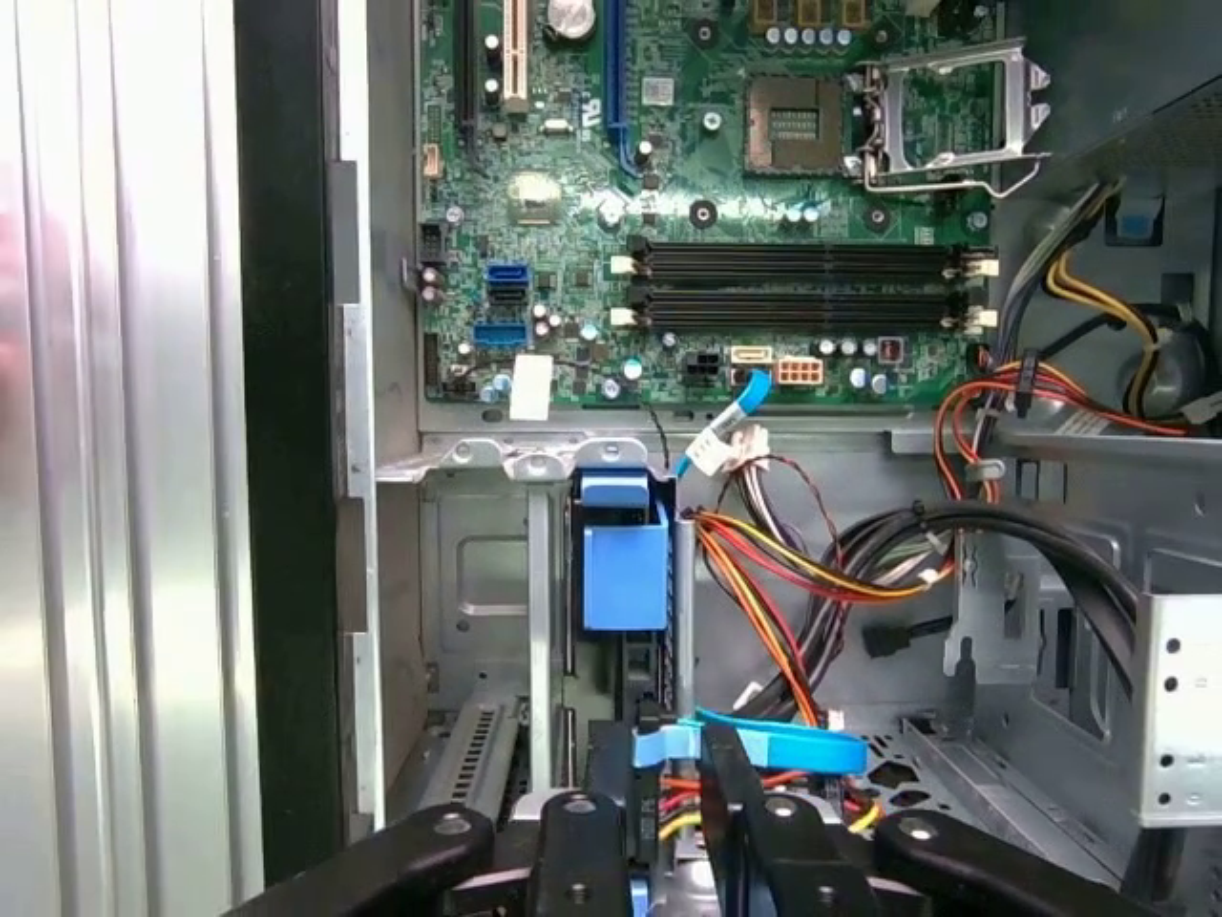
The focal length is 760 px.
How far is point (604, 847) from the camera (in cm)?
9.5
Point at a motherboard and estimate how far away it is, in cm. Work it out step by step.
Position in the image: (652, 214)
Edges: (419, 201), (990, 204)
Apparent size = √((990 − 419)² + (204 − 201)²) = 571 px
True size ≈ 24.2 cm
Depth = focal length × true size ÷ apparent size = 760 × 24.2 ÷ 571 = 32.2 cm
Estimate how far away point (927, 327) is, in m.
0.32
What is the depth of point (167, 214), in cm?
32.9
